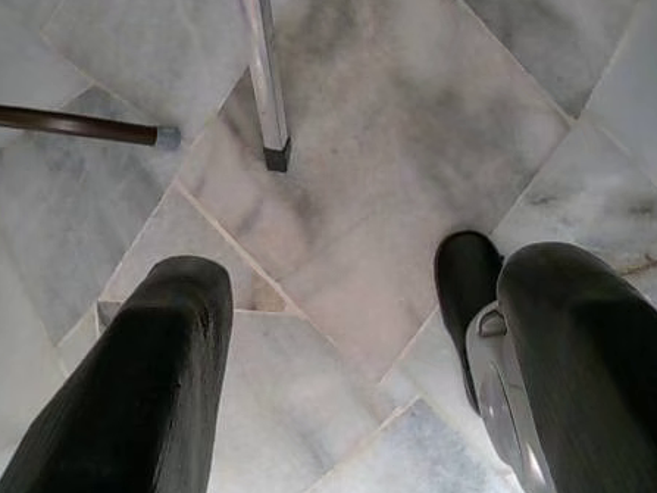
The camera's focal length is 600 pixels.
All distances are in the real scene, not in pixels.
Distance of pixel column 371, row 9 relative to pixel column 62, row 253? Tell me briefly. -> roughly 43.6 cm
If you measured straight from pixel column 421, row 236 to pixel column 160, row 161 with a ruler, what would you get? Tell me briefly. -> 29.4 cm
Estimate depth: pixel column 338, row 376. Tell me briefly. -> 63.9 cm or so.
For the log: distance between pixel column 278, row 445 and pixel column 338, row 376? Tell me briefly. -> ~10.6 cm
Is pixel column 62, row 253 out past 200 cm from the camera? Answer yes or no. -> no
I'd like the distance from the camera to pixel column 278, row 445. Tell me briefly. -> I'd say 65.7 cm.
